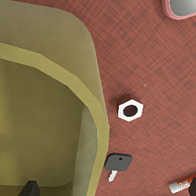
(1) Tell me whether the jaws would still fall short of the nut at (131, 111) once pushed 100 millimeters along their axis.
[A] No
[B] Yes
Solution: A
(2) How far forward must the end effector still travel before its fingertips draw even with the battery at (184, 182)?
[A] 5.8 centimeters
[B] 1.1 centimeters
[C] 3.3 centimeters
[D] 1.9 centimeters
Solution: A
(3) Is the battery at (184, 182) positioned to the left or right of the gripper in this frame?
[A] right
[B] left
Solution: A
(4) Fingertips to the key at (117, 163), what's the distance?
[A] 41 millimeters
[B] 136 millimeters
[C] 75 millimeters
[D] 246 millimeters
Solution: C
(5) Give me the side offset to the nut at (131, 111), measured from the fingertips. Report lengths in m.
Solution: right: 0.019 meters
